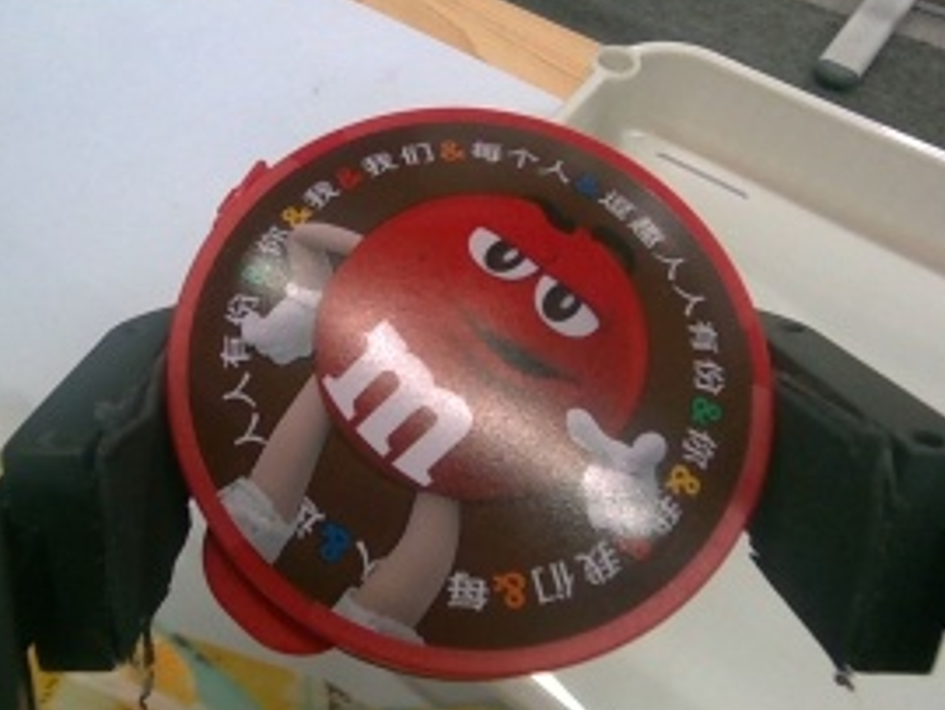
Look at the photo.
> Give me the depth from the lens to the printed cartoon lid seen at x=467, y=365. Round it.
8 cm
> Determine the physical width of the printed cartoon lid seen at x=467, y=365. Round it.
6 cm
